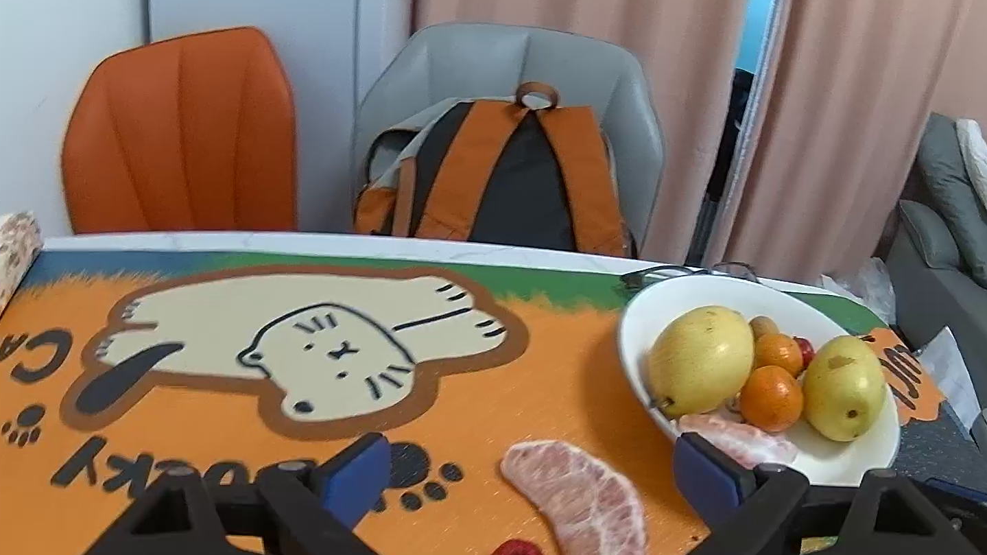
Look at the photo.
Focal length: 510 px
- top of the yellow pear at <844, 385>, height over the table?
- 0.068 m.
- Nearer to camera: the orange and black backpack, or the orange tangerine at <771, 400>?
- The orange tangerine.
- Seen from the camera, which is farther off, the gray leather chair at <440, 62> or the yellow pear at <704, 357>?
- The gray leather chair.
